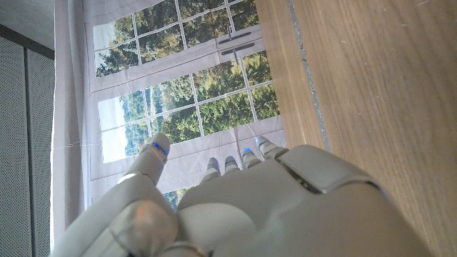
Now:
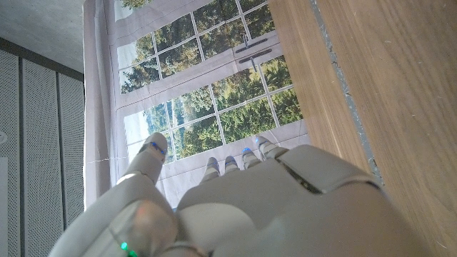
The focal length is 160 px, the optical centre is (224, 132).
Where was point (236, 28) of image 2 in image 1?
[221, 19]
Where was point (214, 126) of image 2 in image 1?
[193, 117]
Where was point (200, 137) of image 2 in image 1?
[178, 127]
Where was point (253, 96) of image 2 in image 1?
[234, 89]
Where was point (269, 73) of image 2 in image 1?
[250, 68]
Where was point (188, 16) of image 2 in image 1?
[171, 0]
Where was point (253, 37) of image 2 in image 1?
[237, 29]
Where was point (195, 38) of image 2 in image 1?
[178, 25]
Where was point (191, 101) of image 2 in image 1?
[171, 89]
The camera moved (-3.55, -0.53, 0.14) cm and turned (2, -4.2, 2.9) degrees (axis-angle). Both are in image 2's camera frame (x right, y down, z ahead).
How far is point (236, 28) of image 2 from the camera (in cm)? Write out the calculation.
Same point in image 1: (221, 19)
Lens distortion: small, but non-square pixels can throw off triangulation
Depth ≈ 63.9 cm
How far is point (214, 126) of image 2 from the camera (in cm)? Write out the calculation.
Same point in image 1: (193, 117)
Lens distortion: small
Without the rotation = (193, 117) rotated by (-2, 4.2, -2.9) degrees = (205, 124)
Parallax in x = 205 − 214 = -9 px, too small to triangulate
Depth ≈ 59.7 cm
